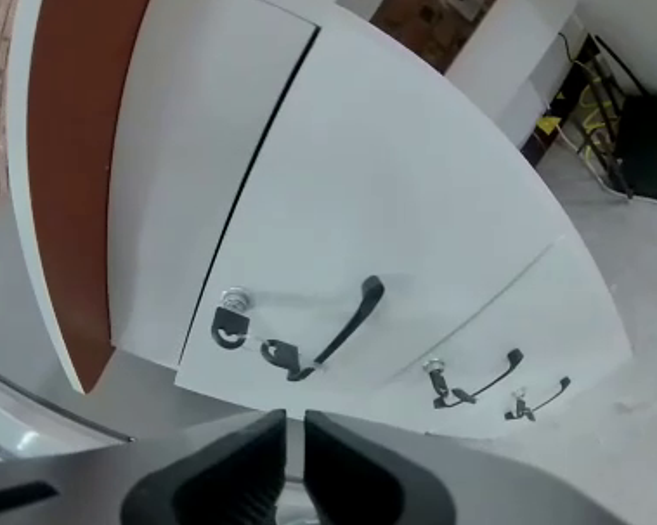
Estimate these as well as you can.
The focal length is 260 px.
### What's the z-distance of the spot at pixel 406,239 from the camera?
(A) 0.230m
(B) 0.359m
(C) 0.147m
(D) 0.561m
C

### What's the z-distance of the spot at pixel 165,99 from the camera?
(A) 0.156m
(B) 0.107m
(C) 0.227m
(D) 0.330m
B

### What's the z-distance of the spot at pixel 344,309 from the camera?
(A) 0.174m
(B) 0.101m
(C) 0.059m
A

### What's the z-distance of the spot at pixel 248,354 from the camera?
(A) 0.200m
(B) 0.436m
A

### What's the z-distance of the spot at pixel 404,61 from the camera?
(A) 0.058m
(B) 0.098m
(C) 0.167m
B

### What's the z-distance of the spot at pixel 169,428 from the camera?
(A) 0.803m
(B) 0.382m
B

